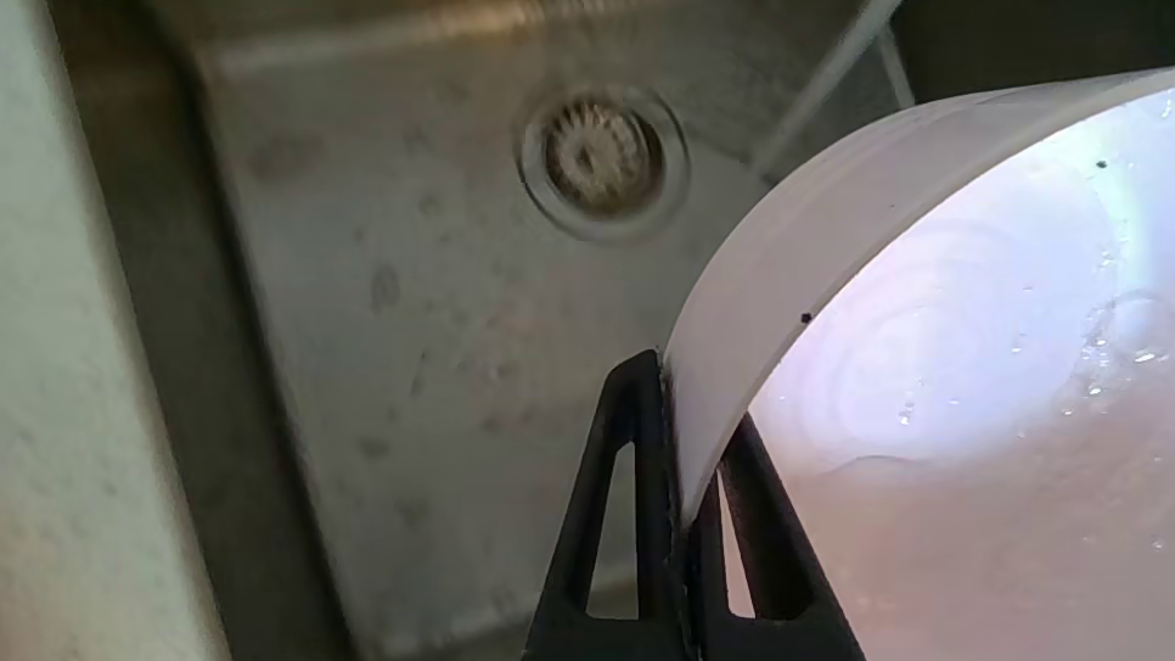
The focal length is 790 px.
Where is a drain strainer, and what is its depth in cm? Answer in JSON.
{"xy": [602, 149], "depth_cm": 52.3}
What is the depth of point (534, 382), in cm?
49.8
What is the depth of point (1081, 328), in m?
0.168
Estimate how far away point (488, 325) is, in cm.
49.5
